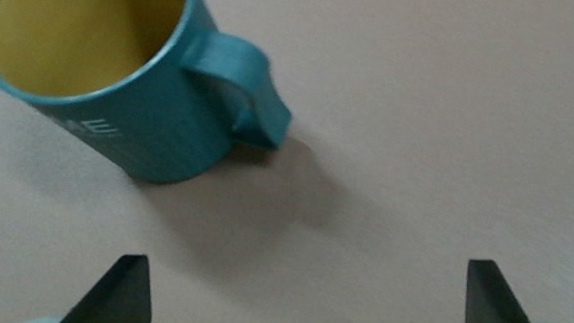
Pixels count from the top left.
Question: In the camera on the hand, the cup seen at (104, 66) is how much up or down from the gripper center line? In centimetres, please.
Answer: Looks like 6.3 centimeters up.

Question: how much do we shift the wrist sideways to center the fingers on the cup seen at (104, 66)
In centimetres, please.
Answer: From here, 10.6 centimeters to the left.

Question: How far does the TCP still need to travel forward to reach the level of the cup seen at (104, 66)? In centimetres, please.
Answer: Around 10.3 centimeters forward.

